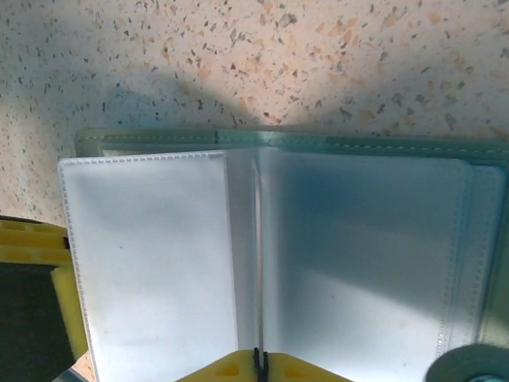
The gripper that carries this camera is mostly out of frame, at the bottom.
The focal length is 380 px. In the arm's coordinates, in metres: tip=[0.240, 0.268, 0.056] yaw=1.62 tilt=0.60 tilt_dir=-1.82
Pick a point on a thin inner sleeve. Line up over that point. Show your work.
Thin inner sleeve: at (301, 276)
Going straight down, the gripper lands at: (331, 305)
Gap right in the image ≈ -0.012 m
Gap up in the image ≈ 0.008 m
Image right, in the arm's axes = (cos(yaw), sin(yaw)) = (cos(1.62), sin(1.62)) = (-0.049, 0.999)
Image up, in the arm's axes = (-sin(yaw), cos(yaw)) = (-0.999, -0.049)
Move = gap right × image right + gap up × image up = -0.012 × (-0.049, 0.999) + 0.008 × (-0.999, -0.049) = (-0.007, -0.012) m
New position = tip + move = (0.240, 0.268) + (-0.007, -0.012) = (0.233, 0.256) m
Length of the move = √((-0.007)² + (-0.012)²) = 0.014 m
Lined up to begin with (within 0.02 m)? 0.014 < 0.02, so yes
